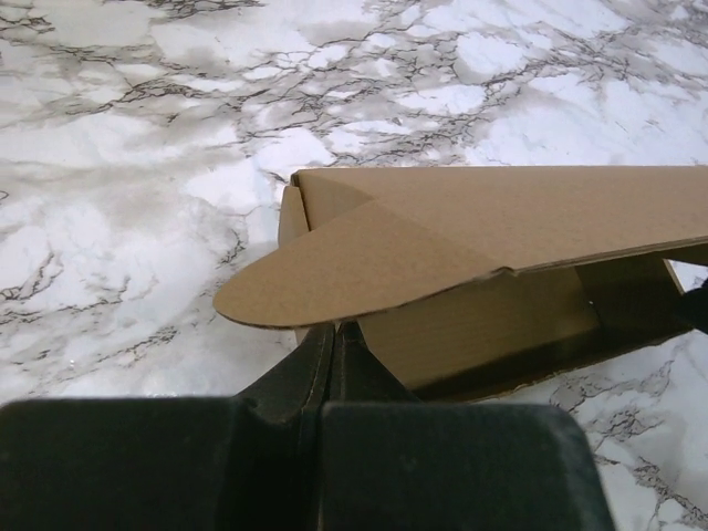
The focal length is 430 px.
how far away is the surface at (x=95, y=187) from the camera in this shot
Around 7.9 inches.
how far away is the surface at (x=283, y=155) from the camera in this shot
Around 9.4 inches.
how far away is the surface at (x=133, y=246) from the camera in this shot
Around 7.7 inches.
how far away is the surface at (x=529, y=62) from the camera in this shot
Around 13.6 inches.
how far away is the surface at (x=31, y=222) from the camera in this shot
Around 7.3 inches.
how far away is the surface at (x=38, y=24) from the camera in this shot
Around 8.9 inches.
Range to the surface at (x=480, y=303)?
Around 9.1 inches.
